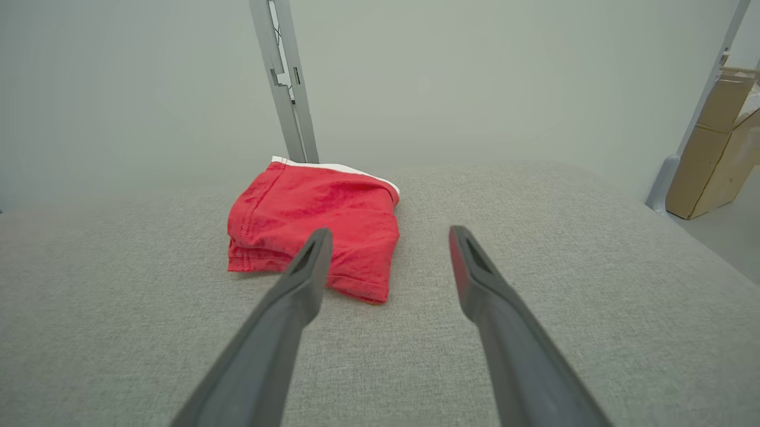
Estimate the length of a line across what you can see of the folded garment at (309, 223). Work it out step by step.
True size: about 15.0 cm
Opposite edges: (232, 206), (396, 243)
Apparent size = sqrt((396 - 232)^2 + (243 - 206)^2) = 168 px
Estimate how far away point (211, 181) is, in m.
0.796
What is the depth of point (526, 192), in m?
0.378
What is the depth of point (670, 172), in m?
0.778
